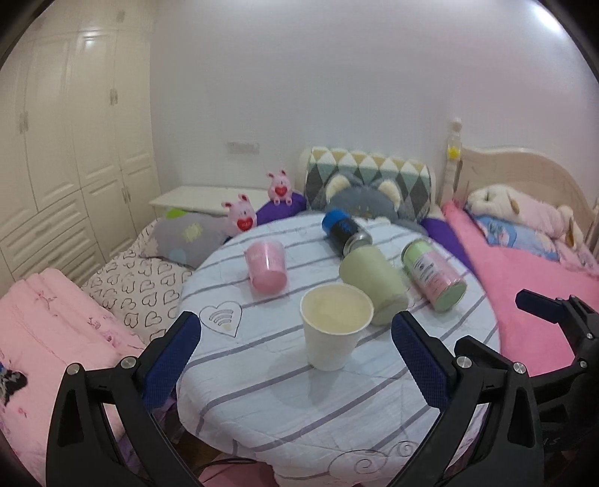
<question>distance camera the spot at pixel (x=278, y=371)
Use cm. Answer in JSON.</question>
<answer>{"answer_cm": 23.8}</answer>
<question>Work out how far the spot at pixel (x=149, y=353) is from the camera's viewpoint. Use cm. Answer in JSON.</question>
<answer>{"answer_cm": 7.0}</answer>
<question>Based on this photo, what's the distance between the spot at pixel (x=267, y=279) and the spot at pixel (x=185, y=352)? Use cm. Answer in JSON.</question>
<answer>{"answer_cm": 24.6}</answer>
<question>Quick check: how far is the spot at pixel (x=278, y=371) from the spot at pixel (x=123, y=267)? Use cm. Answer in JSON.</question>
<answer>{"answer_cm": 125.2}</answer>
